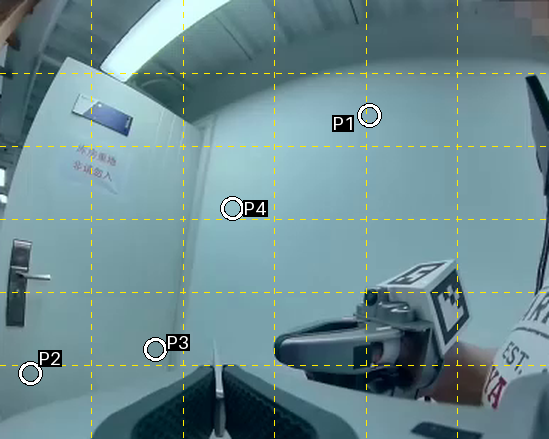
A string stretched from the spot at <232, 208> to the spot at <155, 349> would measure 91.5 cm.
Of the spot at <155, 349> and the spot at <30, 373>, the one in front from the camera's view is the spot at <30, 373>.
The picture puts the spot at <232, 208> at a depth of 114.4 cm.
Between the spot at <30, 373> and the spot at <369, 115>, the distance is 189.4 cm.
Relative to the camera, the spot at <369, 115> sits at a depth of 101.9 cm.
